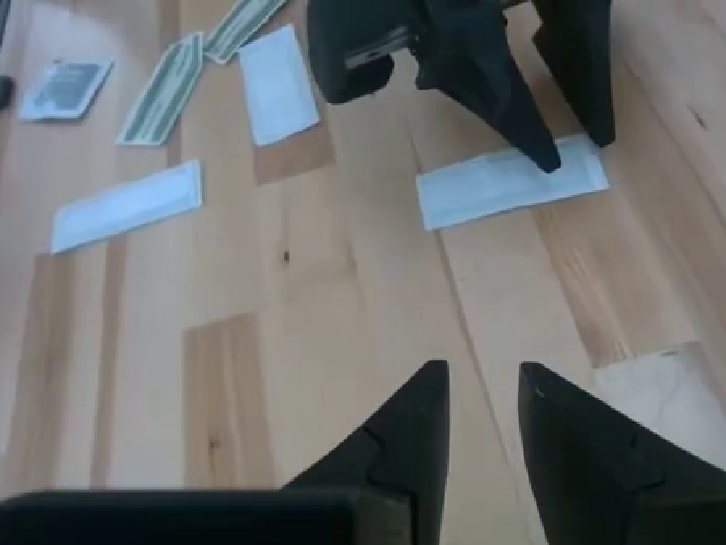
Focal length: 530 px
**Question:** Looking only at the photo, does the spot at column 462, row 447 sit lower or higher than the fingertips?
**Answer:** Lower.

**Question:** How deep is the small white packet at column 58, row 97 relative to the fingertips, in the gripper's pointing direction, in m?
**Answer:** ~0.270 m.

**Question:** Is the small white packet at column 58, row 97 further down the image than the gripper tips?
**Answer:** No.

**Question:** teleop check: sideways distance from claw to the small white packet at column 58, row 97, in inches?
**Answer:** Left: 10.3 in.

